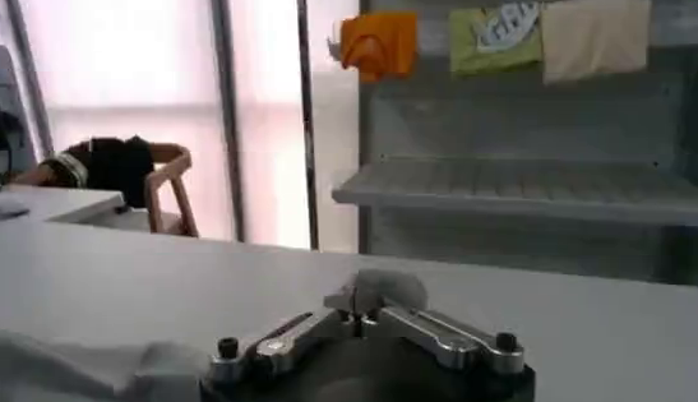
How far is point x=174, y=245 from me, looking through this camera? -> 60.7 cm.
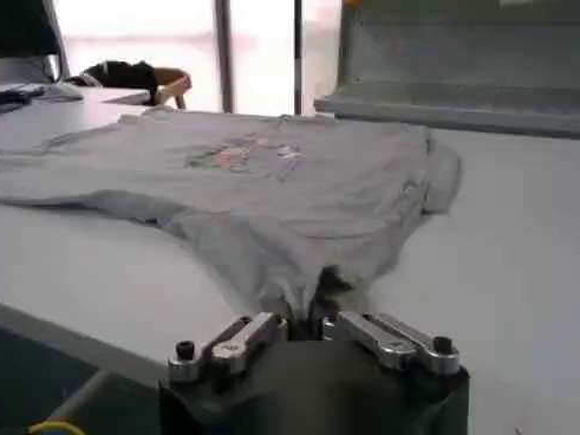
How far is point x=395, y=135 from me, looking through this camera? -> 60.1 cm.
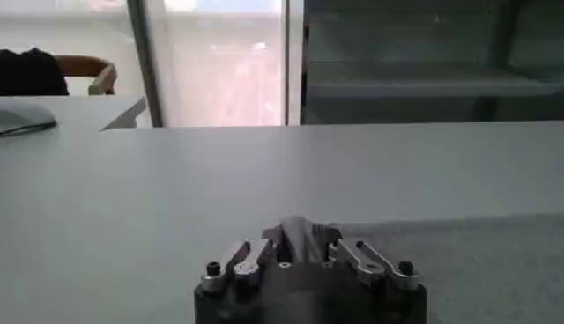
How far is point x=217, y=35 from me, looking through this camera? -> 138.2 cm.
